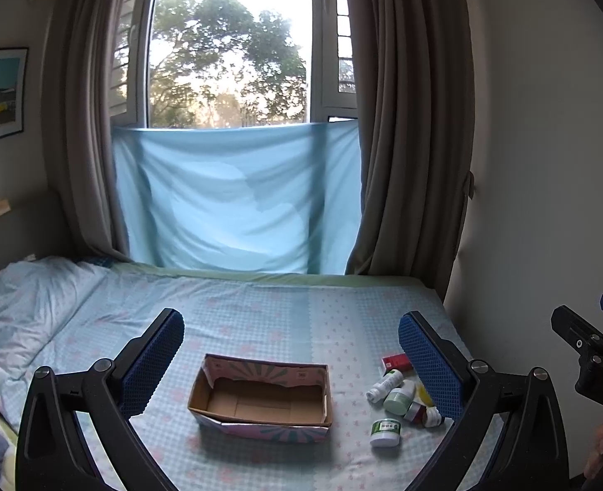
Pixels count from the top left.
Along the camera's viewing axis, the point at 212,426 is 0.45 meters out.
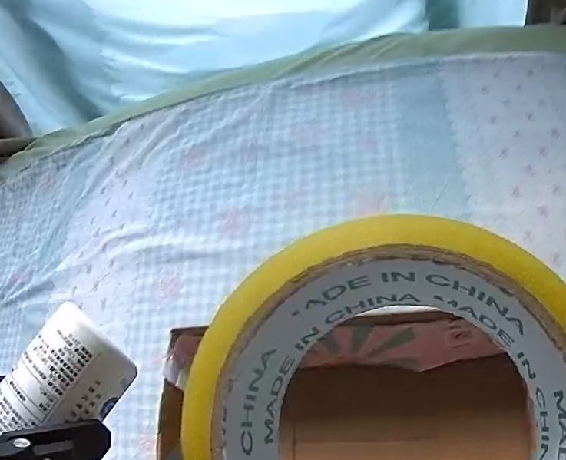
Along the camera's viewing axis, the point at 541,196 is 0.46 meters out.
